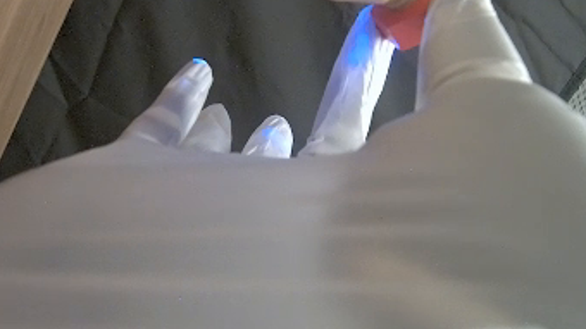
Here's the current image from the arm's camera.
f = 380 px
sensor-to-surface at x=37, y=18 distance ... 35.8 cm
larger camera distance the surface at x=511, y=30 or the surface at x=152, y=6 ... the surface at x=511, y=30
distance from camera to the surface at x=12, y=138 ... 49.3 cm
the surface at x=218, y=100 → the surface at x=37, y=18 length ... 25.3 cm
